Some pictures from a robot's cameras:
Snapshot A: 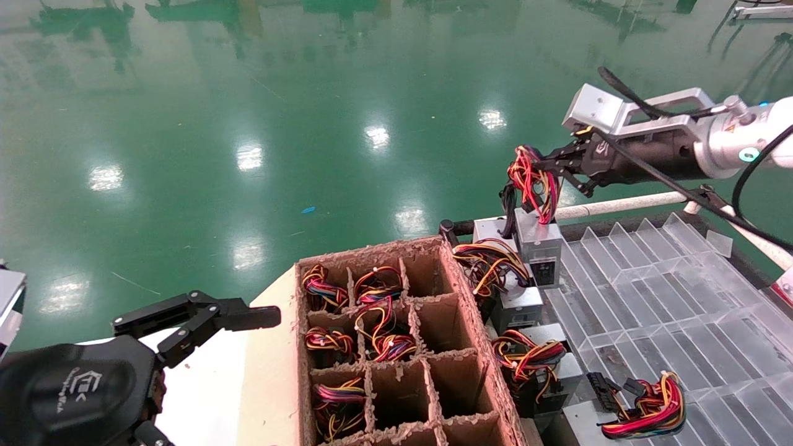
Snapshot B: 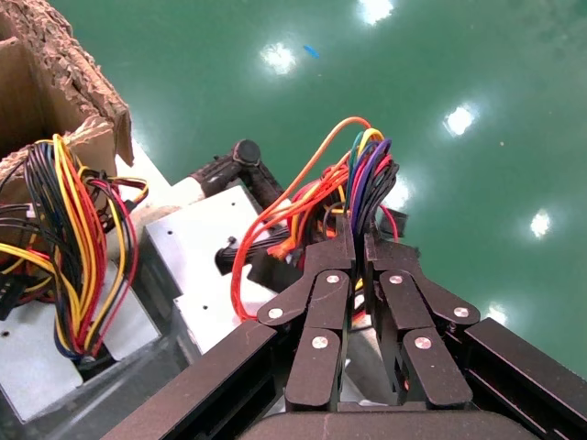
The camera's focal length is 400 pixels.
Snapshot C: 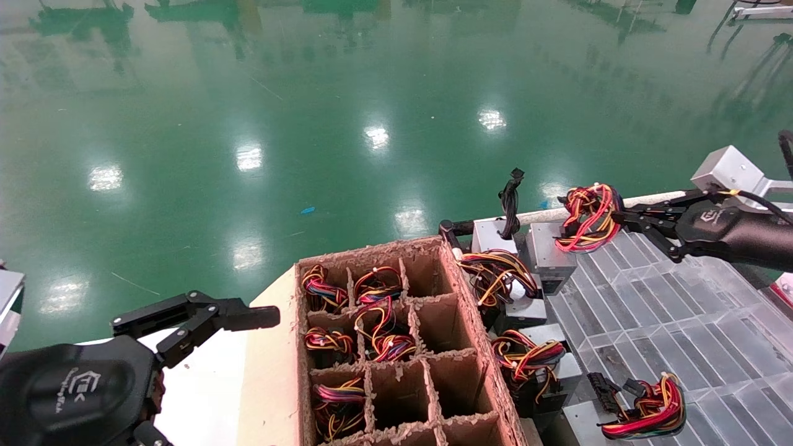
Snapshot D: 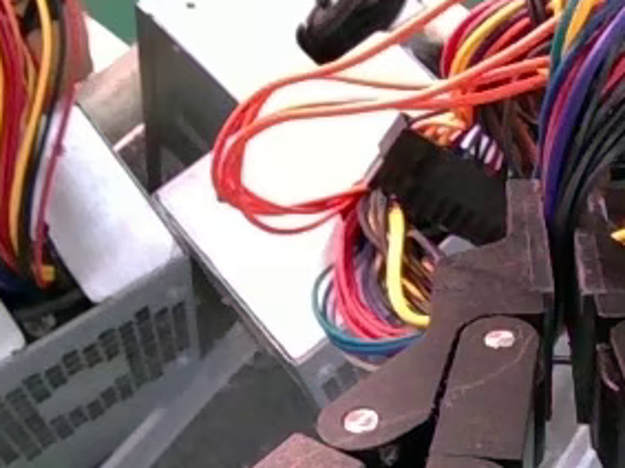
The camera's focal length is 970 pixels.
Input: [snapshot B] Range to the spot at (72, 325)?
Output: about 24.3 centimeters
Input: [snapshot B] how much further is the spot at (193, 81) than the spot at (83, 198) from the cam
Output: about 125.0 centimeters
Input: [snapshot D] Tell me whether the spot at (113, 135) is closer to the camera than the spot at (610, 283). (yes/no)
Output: no
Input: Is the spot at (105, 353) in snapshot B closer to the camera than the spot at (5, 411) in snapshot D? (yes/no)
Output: yes
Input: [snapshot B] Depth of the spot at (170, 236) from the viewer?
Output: about 31.3 centimeters
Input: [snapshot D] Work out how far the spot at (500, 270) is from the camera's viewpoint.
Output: about 13.3 centimeters
